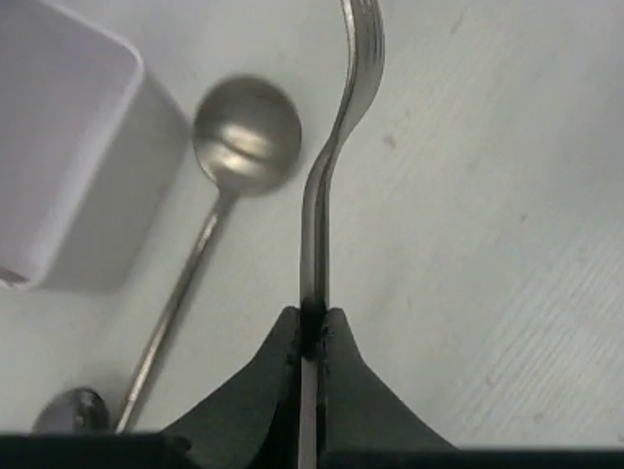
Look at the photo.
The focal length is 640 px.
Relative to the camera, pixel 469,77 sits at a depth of 0.274 meters.
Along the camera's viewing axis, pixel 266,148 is 0.274 meters out.
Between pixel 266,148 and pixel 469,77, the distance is 0.093 meters.
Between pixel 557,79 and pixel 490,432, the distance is 0.152 meters.
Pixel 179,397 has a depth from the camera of 0.268 meters.
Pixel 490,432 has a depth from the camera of 0.255 meters.
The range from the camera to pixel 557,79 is 0.270 meters.
